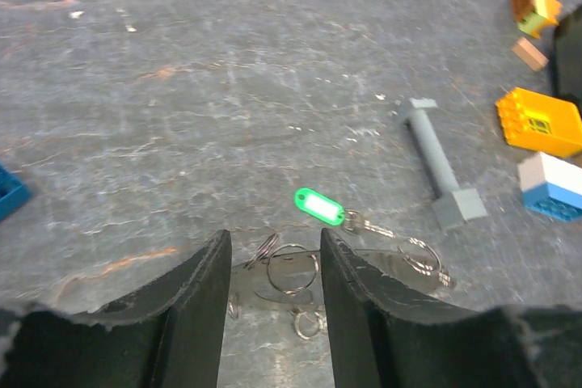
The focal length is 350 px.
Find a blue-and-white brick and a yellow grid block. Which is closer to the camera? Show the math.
Blue-and-white brick: pixel (553, 181), depth ≈ 38.0 cm
Yellow grid block: pixel (541, 121), depth ≈ 46.5 cm
Comparison: 38.0 < 46.5
Answer: blue-and-white brick
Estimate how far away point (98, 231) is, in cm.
25.2
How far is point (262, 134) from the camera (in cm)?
32.7
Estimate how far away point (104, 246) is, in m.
0.250
